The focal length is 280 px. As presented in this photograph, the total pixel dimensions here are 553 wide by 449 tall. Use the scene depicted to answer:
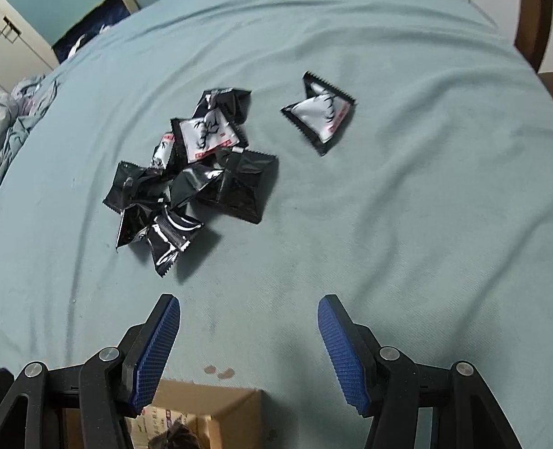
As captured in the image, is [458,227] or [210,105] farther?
[210,105]

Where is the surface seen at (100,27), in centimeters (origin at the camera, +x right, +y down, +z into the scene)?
(-101.5, -120.6, 110.7)

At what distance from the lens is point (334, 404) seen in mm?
165

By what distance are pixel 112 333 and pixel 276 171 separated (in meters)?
0.225

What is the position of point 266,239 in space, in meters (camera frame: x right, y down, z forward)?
(-0.008, 0.012, 0.225)

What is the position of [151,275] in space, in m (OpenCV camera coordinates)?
(-0.117, 0.048, 0.239)

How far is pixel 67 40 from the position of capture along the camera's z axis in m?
1.123

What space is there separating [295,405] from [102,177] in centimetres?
33.8

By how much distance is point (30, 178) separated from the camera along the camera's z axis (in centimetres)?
39.1

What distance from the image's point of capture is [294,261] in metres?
0.213

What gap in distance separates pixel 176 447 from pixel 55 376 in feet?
0.485

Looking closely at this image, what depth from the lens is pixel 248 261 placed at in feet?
0.729

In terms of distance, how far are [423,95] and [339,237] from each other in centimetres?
17.8

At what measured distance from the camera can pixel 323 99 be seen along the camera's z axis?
0.221m

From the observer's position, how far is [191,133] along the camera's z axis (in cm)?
25.3

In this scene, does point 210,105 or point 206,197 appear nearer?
point 206,197

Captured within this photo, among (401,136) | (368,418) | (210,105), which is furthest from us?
(210,105)

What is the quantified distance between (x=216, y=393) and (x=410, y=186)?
0.216 meters

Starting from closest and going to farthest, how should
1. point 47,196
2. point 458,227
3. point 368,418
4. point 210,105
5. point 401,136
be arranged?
point 368,418
point 458,227
point 401,136
point 210,105
point 47,196

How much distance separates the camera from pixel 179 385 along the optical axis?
0.185 metres

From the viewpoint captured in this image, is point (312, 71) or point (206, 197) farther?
point (312, 71)

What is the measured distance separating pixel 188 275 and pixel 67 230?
0.695 ft

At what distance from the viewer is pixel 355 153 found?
9.17 inches
